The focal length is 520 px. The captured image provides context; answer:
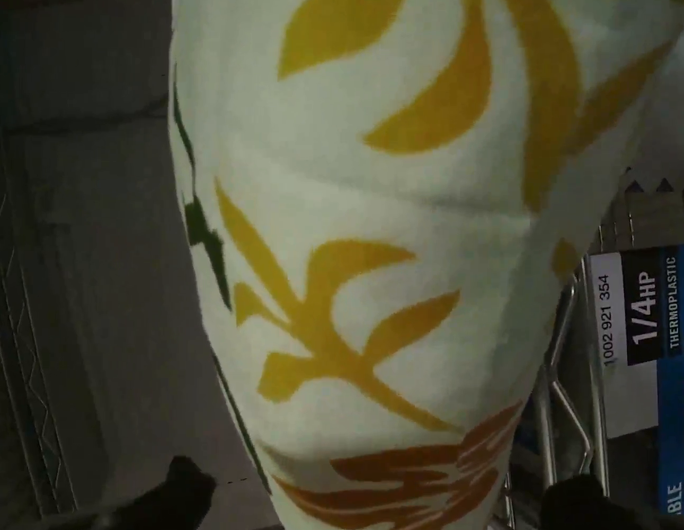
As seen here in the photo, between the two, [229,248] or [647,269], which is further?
[647,269]

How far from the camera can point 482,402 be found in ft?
0.35

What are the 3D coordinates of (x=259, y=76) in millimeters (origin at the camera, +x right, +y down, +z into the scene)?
(-12, -27, 76)

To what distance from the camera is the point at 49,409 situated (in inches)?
21.85

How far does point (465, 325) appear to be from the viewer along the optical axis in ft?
0.29

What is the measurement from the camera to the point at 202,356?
69.5cm

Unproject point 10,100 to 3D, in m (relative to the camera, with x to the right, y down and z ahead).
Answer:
(-0.436, -0.225, 0.675)

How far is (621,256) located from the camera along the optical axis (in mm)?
228

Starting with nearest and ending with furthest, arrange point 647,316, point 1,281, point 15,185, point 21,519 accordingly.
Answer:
1. point 647,316
2. point 21,519
3. point 1,281
4. point 15,185

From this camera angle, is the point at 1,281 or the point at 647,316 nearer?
the point at 647,316

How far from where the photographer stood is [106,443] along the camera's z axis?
66.8 centimetres

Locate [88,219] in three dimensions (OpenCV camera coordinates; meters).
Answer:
(-0.332, -0.065, 0.685)

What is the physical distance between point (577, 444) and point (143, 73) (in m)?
0.71

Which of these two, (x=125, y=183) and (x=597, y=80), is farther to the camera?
(x=125, y=183)

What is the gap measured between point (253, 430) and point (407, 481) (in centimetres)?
4.1

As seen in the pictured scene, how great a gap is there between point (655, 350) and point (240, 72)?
0.23m

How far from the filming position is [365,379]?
0.10 m

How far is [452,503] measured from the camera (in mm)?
136

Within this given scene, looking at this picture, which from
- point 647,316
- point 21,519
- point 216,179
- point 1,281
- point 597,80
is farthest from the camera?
point 1,281

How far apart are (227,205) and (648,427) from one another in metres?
0.23

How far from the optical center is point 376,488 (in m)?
0.12

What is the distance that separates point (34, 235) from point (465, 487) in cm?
70.1

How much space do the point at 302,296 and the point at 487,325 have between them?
0.109 ft
